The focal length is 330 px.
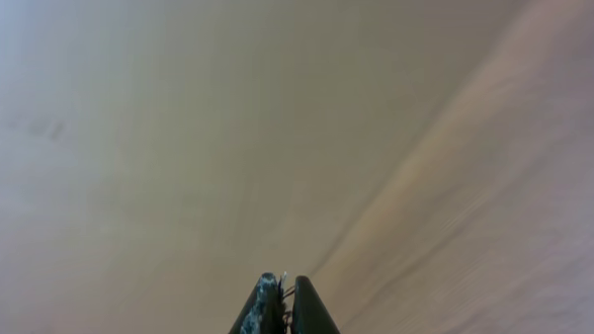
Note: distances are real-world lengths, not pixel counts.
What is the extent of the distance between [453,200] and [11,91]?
0.617 metres

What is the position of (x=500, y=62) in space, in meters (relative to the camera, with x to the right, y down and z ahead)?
(0.240, -0.123, 0.389)

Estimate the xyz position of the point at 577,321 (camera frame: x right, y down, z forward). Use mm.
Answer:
(208, 114, 244)

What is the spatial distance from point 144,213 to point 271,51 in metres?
0.390

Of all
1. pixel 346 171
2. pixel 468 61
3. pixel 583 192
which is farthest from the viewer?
pixel 346 171

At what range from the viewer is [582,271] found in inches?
9.84

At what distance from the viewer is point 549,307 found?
26.2 cm

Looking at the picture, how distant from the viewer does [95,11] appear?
1.284 feet

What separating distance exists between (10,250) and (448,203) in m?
0.846

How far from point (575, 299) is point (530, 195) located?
93mm

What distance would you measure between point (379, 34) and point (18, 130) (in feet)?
1.807

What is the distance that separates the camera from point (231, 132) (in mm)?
494

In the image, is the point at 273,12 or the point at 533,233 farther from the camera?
the point at 273,12

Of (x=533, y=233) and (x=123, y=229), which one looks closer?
(x=533, y=233)

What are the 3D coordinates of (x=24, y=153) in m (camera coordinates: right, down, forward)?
(-0.444, -0.022, 0.523)

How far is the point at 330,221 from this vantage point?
2.026 feet

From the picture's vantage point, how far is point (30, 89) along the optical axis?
45.7 centimetres

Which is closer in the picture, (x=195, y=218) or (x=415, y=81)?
(x=415, y=81)

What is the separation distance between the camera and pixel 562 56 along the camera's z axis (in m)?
0.320

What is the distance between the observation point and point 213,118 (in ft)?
1.577

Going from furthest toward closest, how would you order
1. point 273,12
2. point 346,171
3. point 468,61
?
point 346,171
point 468,61
point 273,12

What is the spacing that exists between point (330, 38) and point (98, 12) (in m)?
0.283

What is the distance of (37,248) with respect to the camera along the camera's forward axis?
0.673 metres
